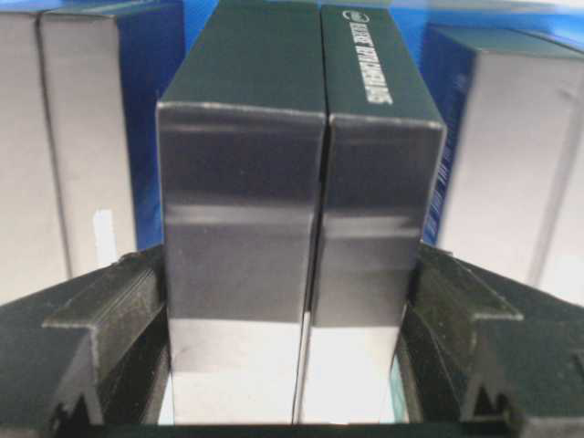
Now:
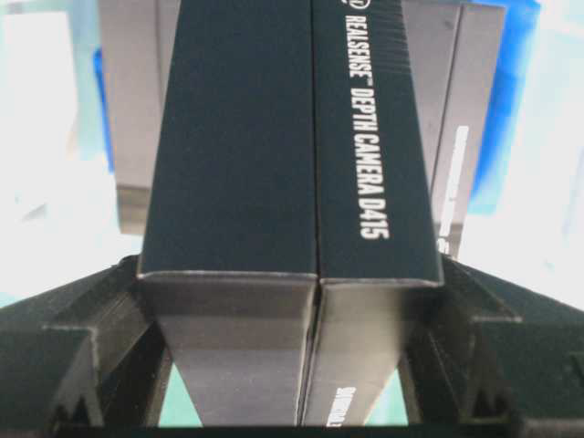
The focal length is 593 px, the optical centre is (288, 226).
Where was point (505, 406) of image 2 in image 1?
on the gripper
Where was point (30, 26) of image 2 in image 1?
out of view
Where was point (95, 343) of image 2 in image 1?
on the gripper
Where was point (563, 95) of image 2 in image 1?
out of view
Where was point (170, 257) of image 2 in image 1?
moved
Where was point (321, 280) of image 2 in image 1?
moved
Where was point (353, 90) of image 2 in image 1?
moved
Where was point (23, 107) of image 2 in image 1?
out of view
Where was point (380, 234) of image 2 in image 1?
moved
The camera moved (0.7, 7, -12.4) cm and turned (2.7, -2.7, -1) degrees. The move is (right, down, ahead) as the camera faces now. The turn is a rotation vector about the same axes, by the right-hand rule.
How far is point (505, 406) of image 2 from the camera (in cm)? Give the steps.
Match in image 1: it moves with the camera, so can't triangulate
Estimated depth ≈ 7.8 cm
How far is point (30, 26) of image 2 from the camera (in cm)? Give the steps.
Match in image 1: out of view, so can't triangulate
Estimated depth ≈ 30.8 cm
